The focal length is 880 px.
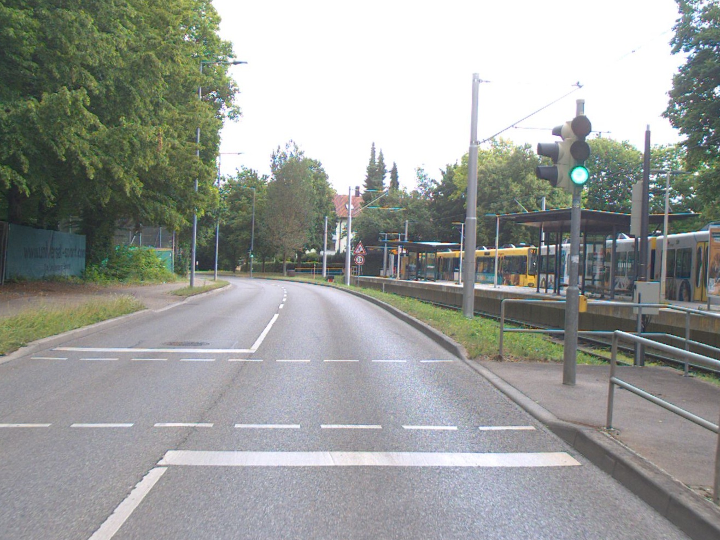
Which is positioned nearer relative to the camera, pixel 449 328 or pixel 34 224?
pixel 449 328

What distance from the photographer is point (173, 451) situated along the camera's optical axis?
282 inches

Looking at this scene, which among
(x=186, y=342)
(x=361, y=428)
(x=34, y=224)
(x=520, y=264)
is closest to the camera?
(x=361, y=428)

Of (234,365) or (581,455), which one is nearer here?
(581,455)

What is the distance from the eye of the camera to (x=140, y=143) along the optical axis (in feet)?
72.9

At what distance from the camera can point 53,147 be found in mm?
19813

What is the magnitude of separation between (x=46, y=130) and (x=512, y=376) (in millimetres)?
12737

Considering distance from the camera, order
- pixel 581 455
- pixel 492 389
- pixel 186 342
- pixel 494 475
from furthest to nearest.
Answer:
1. pixel 186 342
2. pixel 492 389
3. pixel 581 455
4. pixel 494 475

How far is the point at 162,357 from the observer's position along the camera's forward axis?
547 inches

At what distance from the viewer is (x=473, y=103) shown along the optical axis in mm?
25608

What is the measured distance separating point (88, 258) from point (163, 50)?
20.8 m

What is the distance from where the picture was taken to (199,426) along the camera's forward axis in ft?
27.0

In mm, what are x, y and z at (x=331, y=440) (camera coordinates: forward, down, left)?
(7686, 1405, 253)

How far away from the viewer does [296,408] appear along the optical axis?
30.2ft

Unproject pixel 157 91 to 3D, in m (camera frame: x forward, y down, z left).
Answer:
(23.38, -4.52, 5.38)

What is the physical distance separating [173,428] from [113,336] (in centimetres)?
986

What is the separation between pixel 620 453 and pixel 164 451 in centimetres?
353

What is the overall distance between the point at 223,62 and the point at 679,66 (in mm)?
23781

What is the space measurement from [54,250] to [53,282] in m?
1.38

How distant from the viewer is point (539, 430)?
8226 millimetres

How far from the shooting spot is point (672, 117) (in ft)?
149

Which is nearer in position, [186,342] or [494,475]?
[494,475]

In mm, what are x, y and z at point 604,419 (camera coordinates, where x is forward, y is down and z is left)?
(8776, 1415, -2429)
